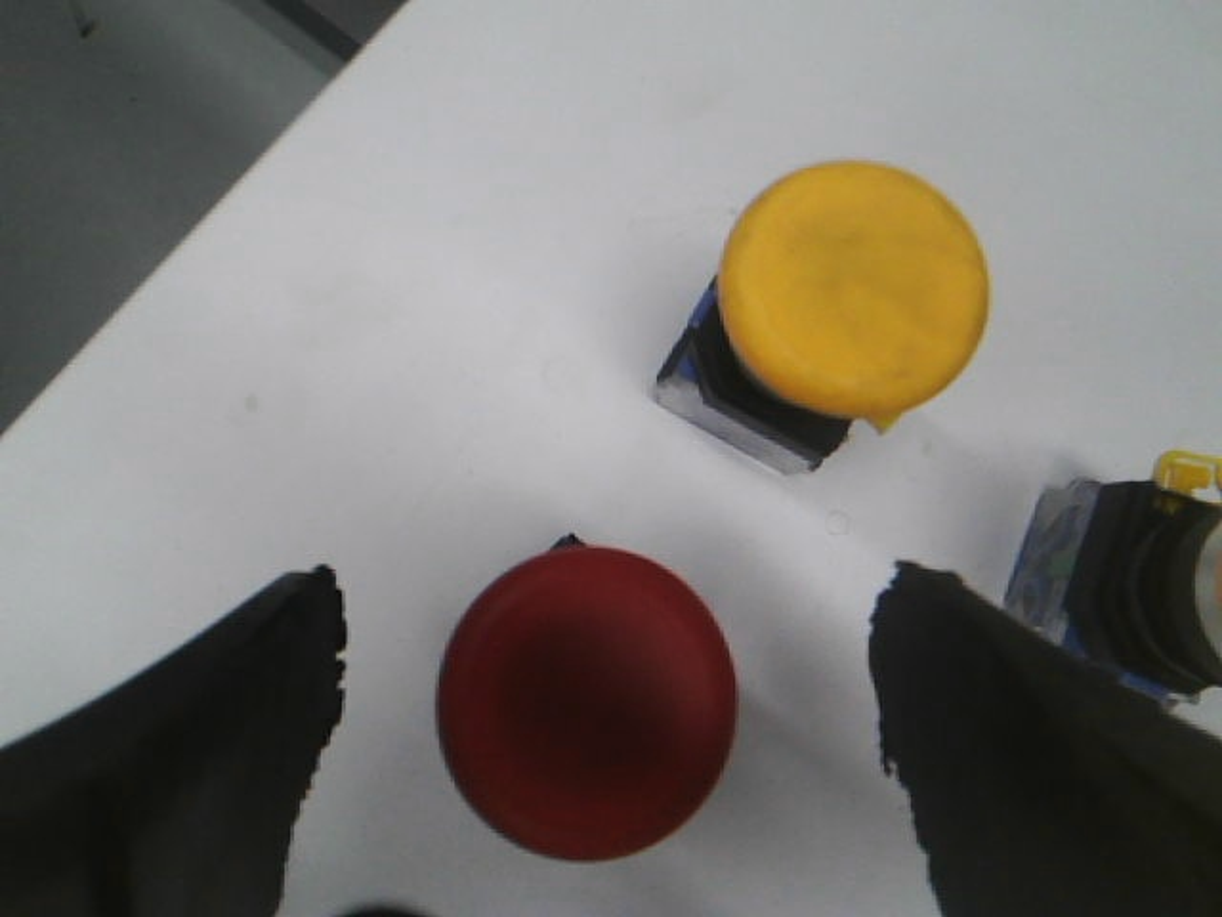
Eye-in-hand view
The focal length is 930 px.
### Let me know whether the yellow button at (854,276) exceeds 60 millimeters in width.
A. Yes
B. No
B. No

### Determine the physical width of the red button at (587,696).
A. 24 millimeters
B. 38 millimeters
B. 38 millimeters

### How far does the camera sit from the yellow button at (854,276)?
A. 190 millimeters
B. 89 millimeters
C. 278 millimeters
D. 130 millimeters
D. 130 millimeters

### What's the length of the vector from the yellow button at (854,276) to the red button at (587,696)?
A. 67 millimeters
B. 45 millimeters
A. 67 millimeters

